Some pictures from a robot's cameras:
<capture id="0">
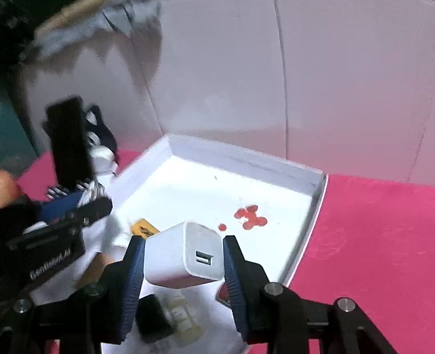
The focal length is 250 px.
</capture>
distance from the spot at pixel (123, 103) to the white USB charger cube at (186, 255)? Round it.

34cm.

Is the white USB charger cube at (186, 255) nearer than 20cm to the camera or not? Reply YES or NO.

YES.

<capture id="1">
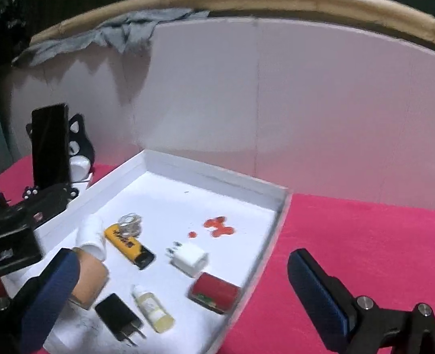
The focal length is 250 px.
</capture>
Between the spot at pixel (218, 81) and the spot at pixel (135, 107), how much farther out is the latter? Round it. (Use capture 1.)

5cm.

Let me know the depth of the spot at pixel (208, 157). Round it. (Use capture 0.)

36cm.

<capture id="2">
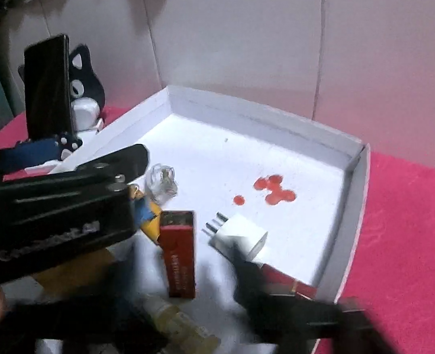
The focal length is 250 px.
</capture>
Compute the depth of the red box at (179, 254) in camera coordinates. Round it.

12cm.

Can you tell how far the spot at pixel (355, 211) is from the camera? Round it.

17cm.

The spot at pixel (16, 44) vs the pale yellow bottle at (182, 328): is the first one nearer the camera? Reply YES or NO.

NO.

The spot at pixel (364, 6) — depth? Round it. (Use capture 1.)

23cm.

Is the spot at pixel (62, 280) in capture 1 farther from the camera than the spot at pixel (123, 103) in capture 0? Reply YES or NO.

NO.

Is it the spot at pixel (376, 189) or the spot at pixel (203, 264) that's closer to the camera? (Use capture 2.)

The spot at pixel (203, 264).

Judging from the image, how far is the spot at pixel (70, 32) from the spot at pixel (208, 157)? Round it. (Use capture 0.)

31cm.

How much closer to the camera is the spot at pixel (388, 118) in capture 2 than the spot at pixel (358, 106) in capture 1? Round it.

5cm.

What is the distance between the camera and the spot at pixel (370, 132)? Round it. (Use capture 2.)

25cm.

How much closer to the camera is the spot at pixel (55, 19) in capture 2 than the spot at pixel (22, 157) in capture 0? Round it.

19cm.

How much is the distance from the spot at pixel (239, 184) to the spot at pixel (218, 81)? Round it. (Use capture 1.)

14cm.

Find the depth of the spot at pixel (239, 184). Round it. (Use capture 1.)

35cm.

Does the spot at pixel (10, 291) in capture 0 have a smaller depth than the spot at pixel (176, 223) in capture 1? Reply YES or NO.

YES.

